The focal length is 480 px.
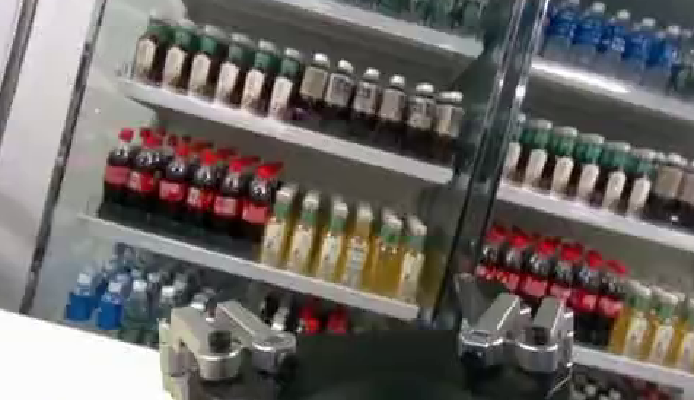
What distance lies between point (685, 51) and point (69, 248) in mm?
2050

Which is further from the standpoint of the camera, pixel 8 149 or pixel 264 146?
pixel 8 149

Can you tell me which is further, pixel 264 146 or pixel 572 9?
pixel 264 146

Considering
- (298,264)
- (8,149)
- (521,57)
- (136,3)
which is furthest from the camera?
(8,149)

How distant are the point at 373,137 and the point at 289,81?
262 mm

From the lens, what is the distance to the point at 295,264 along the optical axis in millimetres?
1237

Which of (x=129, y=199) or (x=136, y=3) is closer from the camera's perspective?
(x=129, y=199)

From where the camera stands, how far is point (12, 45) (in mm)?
1755

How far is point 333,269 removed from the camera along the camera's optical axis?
124.3 centimetres

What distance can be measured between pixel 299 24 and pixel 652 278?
140.3cm

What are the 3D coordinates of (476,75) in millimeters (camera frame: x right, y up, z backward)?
(337, 325, -1247)

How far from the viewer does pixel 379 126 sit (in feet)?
4.121

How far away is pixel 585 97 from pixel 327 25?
28.87 inches

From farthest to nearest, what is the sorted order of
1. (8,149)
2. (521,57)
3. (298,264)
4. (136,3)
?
(8,149)
(136,3)
(298,264)
(521,57)

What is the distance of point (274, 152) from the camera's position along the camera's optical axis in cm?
154.9

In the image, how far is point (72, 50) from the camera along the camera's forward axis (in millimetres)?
1759

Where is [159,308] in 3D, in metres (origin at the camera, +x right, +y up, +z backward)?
(-0.479, -0.277, -1.243)

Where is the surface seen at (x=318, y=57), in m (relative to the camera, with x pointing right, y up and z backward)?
(-0.073, 0.366, -1.234)

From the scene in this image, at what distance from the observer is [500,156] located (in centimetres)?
112.0

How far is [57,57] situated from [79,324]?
106.0 centimetres

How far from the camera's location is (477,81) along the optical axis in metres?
1.223

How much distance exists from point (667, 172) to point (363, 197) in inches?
33.71

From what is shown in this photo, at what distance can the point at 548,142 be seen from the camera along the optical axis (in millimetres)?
1255
